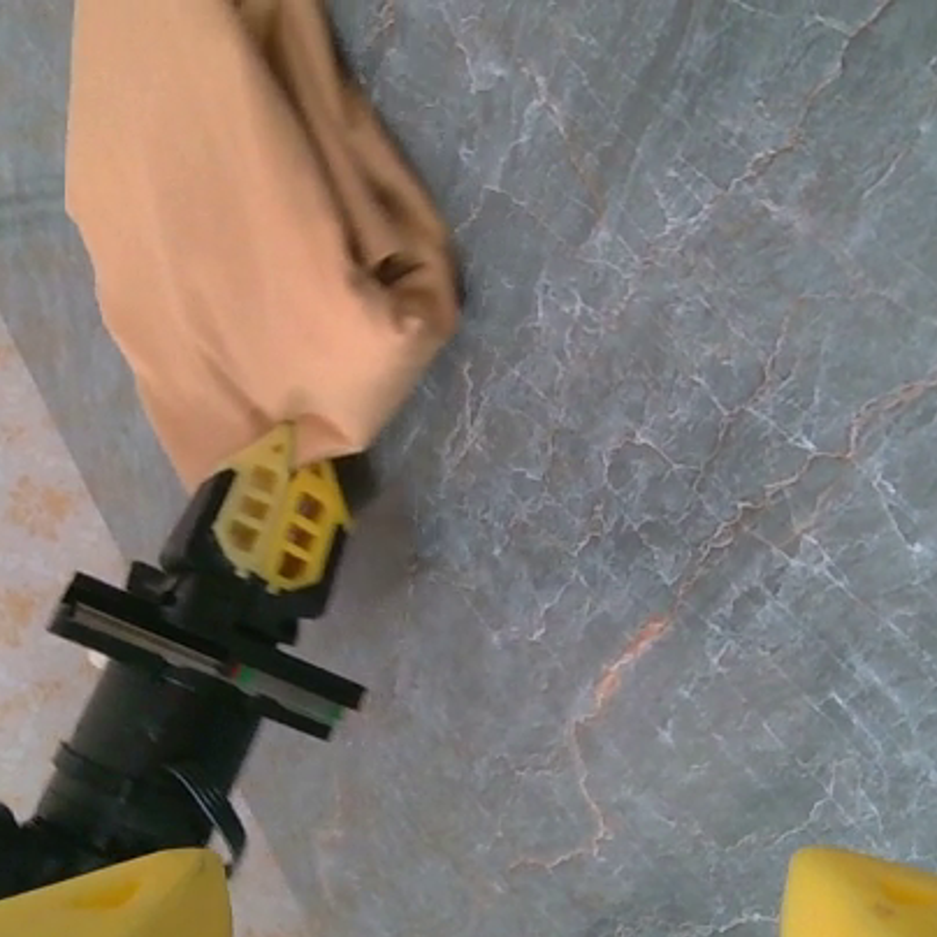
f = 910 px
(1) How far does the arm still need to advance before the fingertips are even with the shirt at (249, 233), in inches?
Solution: 8.2
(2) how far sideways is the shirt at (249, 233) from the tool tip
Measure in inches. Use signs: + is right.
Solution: -2.9
